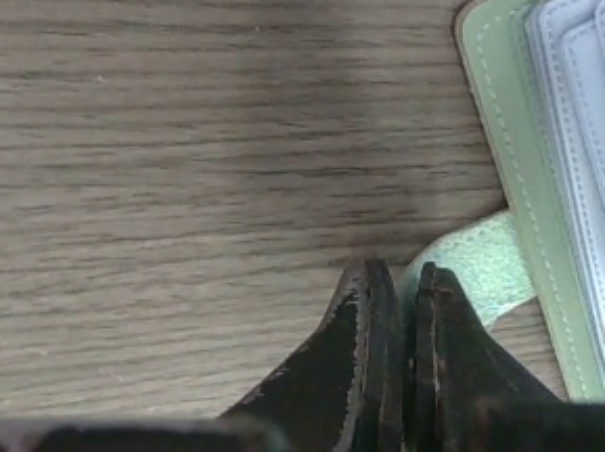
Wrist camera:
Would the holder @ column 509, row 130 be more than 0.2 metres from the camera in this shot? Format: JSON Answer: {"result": false}
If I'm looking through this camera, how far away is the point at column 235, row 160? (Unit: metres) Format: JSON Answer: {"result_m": 0.141}
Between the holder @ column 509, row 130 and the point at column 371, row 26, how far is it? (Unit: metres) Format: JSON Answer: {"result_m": 0.033}
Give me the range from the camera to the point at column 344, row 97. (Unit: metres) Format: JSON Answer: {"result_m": 0.140}
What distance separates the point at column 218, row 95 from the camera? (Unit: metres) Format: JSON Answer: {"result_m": 0.136}
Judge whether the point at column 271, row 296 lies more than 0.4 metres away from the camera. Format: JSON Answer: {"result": false}
